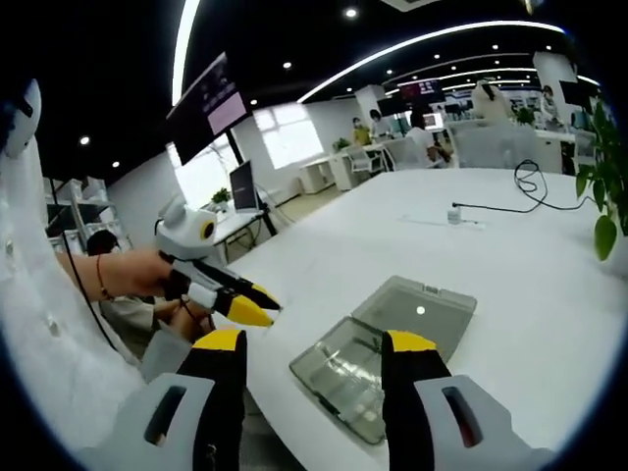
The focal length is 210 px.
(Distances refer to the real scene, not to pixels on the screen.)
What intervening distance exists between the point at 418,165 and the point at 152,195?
17.296ft

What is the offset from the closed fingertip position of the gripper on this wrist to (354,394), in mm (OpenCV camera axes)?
(48, 140, 86)

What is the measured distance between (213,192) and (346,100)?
5.192m

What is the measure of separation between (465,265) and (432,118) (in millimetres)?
2679

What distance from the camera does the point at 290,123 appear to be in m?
5.103

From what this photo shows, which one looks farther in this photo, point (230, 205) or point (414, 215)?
point (230, 205)

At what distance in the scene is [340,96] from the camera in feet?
18.169

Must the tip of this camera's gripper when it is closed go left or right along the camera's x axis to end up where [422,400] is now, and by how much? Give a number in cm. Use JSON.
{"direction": "right", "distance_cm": 3.1}

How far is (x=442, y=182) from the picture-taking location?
762 mm

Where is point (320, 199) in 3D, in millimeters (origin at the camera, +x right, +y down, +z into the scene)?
(117, -861, 4392)

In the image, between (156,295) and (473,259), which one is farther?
(473,259)

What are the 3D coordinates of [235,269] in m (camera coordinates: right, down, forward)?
(-0.299, 0.111, 0.734)

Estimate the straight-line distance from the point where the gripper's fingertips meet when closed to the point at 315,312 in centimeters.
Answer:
28.0

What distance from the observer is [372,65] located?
12.223ft

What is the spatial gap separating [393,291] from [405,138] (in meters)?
1.912

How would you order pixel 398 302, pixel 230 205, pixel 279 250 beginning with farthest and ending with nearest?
pixel 230 205 > pixel 279 250 > pixel 398 302

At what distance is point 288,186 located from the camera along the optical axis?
5299mm

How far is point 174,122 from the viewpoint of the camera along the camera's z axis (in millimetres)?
854

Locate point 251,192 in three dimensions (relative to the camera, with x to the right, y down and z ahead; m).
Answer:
(-0.293, -0.218, 0.916)

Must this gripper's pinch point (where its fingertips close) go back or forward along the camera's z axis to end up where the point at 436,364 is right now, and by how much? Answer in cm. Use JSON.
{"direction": "back", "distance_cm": 6.1}

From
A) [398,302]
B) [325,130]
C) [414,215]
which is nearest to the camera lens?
[398,302]

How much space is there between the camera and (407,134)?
5.593 ft

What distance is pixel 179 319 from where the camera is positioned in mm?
847

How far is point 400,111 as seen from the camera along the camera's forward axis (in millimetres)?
2965

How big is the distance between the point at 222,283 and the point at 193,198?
16.228ft

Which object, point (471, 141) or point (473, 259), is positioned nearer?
point (473, 259)

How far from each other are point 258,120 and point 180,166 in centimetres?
233.5
